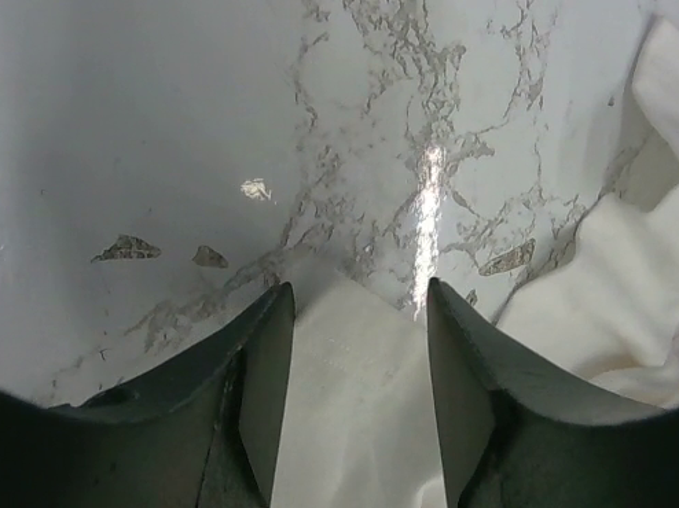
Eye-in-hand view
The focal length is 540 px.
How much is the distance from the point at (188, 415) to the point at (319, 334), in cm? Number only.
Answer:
9.4
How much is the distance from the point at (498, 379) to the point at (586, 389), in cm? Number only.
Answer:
1.3
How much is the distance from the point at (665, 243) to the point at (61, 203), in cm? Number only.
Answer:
20.0
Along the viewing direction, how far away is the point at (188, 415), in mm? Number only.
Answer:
69
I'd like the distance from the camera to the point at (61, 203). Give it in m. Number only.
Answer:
0.123
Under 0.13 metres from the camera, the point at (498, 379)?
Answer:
yes
